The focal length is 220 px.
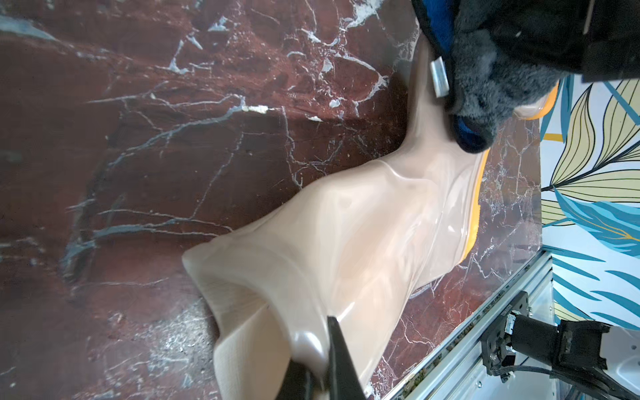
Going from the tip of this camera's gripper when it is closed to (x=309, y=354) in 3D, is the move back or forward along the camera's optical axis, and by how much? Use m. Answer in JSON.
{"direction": "back", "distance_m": 0.024}

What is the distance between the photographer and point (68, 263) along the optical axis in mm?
122

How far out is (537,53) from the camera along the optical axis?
0.154 meters

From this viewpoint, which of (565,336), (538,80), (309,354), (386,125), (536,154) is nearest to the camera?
(309,354)

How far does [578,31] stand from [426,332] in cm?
31.3

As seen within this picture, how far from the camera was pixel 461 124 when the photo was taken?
0.680 ft

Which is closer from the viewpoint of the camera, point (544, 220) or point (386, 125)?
point (386, 125)

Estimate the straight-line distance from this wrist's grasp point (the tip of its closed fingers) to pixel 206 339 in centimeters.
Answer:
11.0

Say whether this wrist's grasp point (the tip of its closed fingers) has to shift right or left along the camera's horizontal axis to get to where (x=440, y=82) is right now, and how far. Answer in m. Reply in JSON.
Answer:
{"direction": "right", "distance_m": 0.105}

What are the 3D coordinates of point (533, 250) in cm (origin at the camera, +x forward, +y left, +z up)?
(53.1, -51.0, -11.5)

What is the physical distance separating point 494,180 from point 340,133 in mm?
355

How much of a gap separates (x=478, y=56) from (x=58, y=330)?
1.047 ft

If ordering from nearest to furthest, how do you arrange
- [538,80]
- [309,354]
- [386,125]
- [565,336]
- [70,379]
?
[309,354]
[70,379]
[538,80]
[386,125]
[565,336]

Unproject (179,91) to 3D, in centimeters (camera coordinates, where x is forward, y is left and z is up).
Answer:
(14.7, 9.2, 6.6)

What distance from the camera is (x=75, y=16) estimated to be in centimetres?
12.1

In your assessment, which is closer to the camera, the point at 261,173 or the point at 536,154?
the point at 261,173

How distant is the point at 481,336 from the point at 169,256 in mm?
494

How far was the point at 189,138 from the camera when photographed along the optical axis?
15.1 cm

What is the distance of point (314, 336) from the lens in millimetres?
76

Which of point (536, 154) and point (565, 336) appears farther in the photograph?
point (536, 154)

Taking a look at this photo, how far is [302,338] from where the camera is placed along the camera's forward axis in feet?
0.247

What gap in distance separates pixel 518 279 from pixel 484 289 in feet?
0.541

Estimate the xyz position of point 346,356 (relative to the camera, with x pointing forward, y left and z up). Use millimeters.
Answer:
(71, -9, -47)

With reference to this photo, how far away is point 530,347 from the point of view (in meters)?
0.393

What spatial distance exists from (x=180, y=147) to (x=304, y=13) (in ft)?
0.494

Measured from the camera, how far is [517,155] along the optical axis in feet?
1.533

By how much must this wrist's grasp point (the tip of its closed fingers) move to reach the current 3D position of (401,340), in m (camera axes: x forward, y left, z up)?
(0.179, -0.102, -0.112)
